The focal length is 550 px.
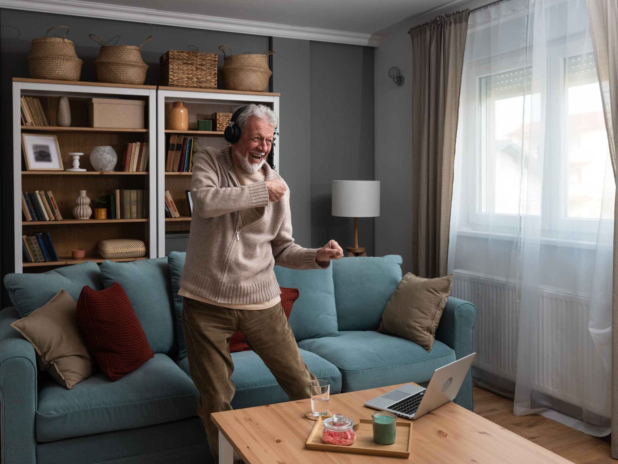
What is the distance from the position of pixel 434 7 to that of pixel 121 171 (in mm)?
2538

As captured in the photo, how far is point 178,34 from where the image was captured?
419 cm

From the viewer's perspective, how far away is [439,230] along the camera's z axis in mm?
3862

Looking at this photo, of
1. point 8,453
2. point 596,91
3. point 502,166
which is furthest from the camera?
point 502,166

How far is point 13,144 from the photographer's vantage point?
11.4ft

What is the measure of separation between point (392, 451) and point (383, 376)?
3.71 ft

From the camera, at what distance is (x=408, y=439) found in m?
1.57

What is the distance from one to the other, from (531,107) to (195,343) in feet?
7.61

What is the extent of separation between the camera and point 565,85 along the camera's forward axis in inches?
119

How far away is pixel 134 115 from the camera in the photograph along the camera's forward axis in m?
3.84

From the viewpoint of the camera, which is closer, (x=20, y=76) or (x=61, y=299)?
(x=61, y=299)

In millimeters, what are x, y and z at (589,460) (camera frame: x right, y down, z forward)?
(1317, 1073, 2613)

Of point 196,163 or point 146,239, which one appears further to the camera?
point 146,239

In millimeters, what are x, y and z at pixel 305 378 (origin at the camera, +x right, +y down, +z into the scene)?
(-13, 563, 2125)

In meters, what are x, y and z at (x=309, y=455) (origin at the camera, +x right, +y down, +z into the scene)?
(0.00, 0.60, 1.49)

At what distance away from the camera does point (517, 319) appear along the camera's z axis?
11.0 ft

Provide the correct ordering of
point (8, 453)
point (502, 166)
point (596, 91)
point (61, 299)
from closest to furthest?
point (8, 453)
point (61, 299)
point (596, 91)
point (502, 166)

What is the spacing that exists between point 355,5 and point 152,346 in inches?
108

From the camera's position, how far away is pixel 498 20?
3.42m

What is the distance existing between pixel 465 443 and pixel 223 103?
10.8 ft

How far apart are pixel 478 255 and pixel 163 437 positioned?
236 centimetres

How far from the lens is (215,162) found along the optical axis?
2.00 metres

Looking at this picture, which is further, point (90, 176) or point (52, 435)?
point (90, 176)
